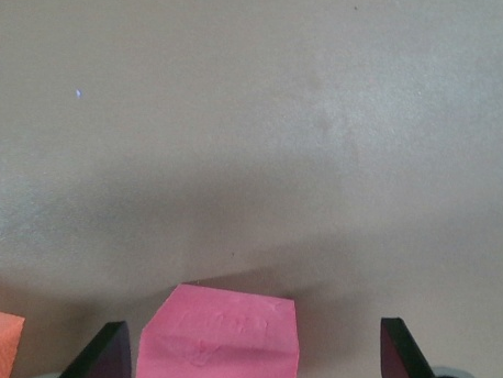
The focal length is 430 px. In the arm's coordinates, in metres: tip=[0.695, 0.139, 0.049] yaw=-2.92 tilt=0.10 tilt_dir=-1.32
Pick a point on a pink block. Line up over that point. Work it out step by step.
Pink block: at (219, 351)
Spot straight below the gripper: (258, 308)
Offset right in the picture ≈ -0.014 m
Offset up in the picture ≈ -0.006 m
Picture right, in the arm's axes = (cos(yaw), sin(yaw)) = (cos(-2.92), sin(-2.92)) = (-0.976, -0.220)
Picture up, in the arm's axes = (-sin(yaw), cos(yaw)) = (0.220, -0.976)
Move = offset right * picture right + offset up * picture up = -0.014 * (-0.976, -0.220) + (-0.006) * (0.220, -0.976) = (0.012, 0.009) m
New position = tip + move = (0.695, 0.139) + (0.012, 0.009) = (0.707, 0.148) m
Distance to move = sqrt(0.012^2 + 0.009^2) = 0.015 m
Lined up before the move (within 0.02 m)? 0.015 < 0.02, so yes
